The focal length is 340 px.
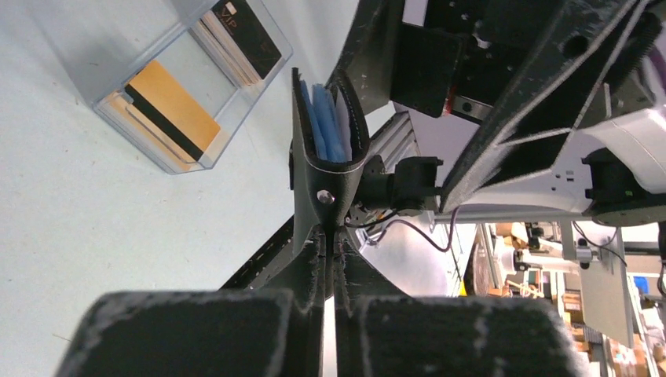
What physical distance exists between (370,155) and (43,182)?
0.50 m

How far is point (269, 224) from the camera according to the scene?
433 mm

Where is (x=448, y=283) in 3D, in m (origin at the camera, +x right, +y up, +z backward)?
(0.328, -0.273, -0.976)

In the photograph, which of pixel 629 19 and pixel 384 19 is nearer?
pixel 629 19

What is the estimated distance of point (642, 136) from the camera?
0.29 m

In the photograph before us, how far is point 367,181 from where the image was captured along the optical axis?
58.1 cm

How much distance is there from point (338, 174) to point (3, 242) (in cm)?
26.0

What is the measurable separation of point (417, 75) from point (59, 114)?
273 millimetres

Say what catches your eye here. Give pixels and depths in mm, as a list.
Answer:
- card holder (326, 177): 118 mm

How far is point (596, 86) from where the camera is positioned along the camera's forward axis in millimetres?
145

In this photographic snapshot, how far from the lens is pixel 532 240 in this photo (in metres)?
1.33

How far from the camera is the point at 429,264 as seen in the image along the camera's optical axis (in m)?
0.86

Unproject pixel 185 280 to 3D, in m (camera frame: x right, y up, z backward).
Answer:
(-0.149, -0.091, -0.335)

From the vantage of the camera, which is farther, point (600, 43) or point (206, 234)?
point (206, 234)

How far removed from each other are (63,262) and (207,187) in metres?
0.14

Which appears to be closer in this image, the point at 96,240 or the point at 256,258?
the point at 96,240

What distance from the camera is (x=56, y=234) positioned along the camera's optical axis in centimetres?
25.4

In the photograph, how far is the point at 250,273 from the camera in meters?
0.40
